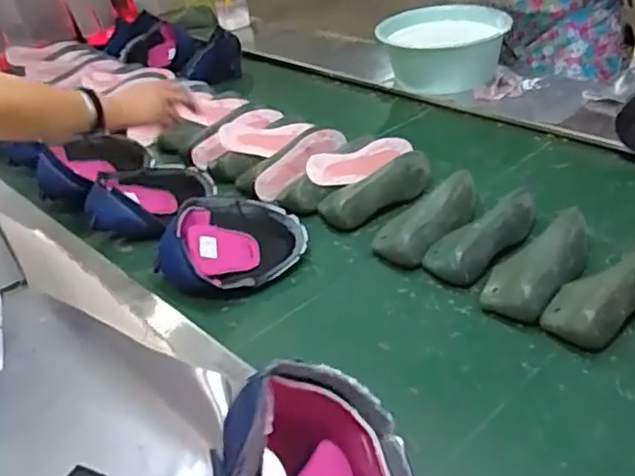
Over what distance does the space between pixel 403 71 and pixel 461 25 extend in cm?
21.8

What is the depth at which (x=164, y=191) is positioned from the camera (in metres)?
1.18

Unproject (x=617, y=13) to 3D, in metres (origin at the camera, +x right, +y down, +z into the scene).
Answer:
(0.755, -0.567, 1.525)

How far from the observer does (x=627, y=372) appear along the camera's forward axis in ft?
2.35

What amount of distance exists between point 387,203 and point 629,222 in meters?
0.40

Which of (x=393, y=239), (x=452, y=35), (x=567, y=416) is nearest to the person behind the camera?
(x=567, y=416)

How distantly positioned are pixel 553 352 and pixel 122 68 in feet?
4.72

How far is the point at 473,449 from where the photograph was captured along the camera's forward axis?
0.65 m

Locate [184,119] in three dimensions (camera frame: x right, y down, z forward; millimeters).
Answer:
(-288, -260, 1416)

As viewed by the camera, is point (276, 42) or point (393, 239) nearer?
point (393, 239)

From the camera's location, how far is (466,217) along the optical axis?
1000mm

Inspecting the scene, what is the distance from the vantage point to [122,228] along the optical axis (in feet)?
3.59

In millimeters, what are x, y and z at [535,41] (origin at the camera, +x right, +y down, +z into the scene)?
(554, -499, 1557)

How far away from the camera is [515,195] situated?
3.134 ft

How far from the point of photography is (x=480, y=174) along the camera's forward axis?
45.71 inches

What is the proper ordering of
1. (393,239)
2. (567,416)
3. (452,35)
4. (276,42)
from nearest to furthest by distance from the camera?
(567,416)
(393,239)
(452,35)
(276,42)

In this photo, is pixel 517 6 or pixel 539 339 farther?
pixel 517 6

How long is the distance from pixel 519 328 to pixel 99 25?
1.84 meters

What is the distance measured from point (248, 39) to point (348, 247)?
130.6cm

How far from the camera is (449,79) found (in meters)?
1.46

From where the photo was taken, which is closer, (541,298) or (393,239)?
(541,298)

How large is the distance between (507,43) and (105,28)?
133.6 centimetres

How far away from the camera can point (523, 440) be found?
0.65 metres
